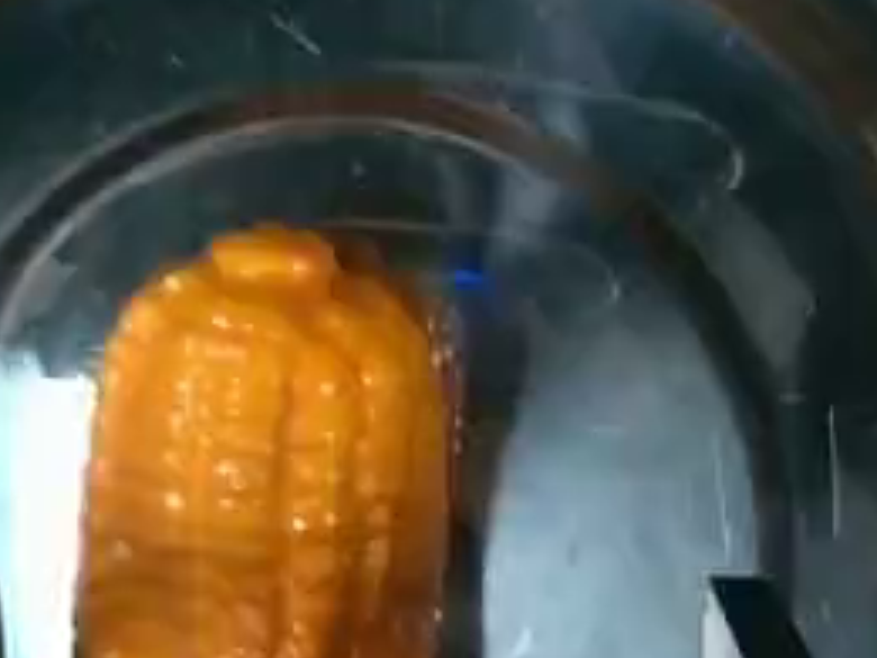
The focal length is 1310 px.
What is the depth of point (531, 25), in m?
0.193
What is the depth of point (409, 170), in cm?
19.9
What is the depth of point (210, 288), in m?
0.159
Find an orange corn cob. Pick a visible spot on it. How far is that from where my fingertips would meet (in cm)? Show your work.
Where the fingertips would meet: pixel (361, 598), depth ~ 15.6 cm
Orange corn cob: pixel (268, 497), depth ~ 15.2 cm
Forward = object depth - fingertip depth = 15.2 - 15.6 = -0.4 cm
Right of the fingertips ~ -1.1 cm
Down from the fingertips ~ -1.3 cm
Total distance = sqrt(forward**2 + right**2 + down**2) = sqrt((-0.4)**2 + (-1.1)**2 + (-1.3)**2) = 1.7 cm
